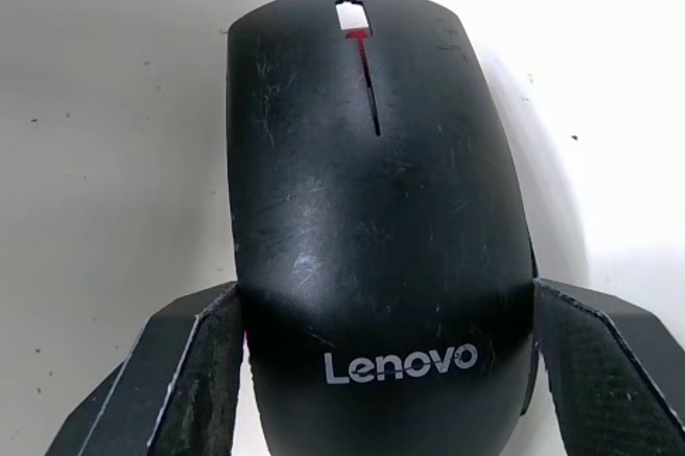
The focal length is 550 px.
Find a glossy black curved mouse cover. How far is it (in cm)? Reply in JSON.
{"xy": [383, 256], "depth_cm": 8.9}
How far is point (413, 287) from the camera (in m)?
0.09
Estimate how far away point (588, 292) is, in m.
0.09
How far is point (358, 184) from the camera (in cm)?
9.4
